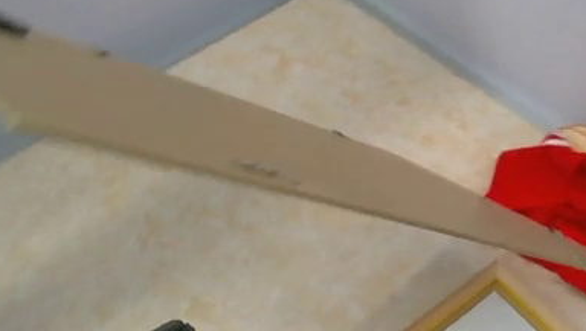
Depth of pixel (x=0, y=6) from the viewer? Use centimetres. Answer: 82.2
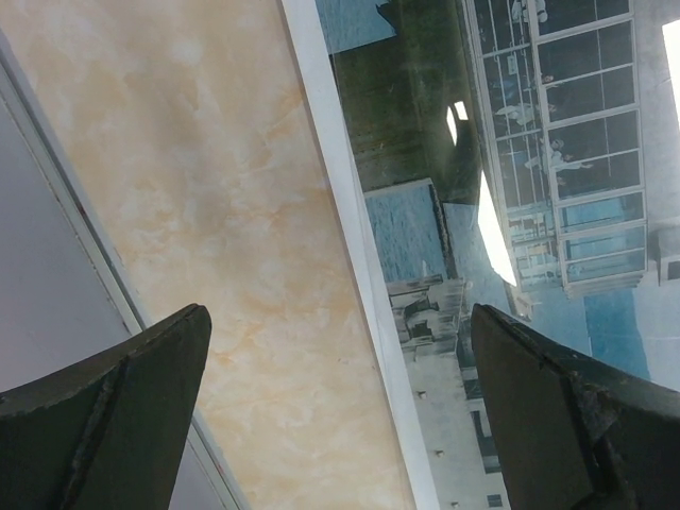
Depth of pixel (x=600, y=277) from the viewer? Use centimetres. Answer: 22.0
